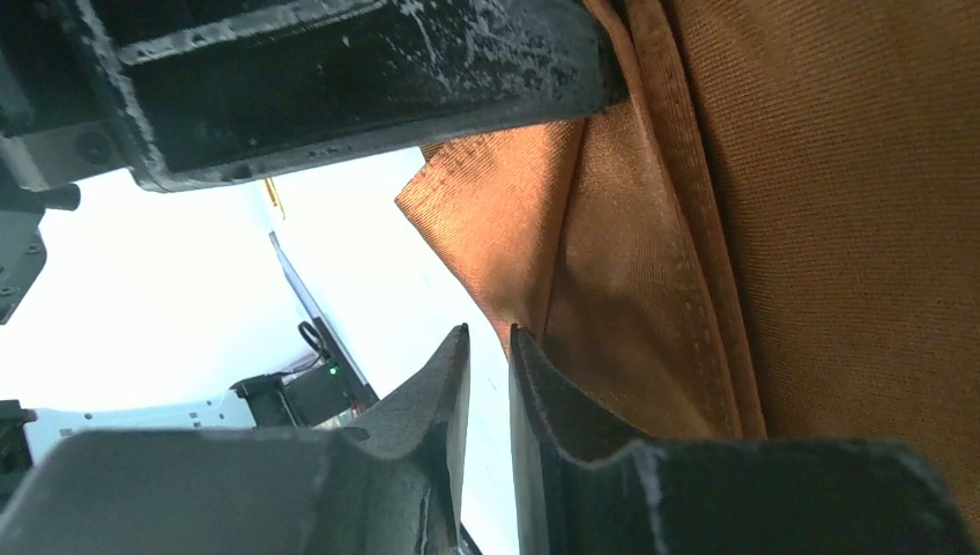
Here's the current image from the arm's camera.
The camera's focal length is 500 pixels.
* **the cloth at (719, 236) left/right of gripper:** right
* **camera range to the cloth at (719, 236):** 83 millimetres
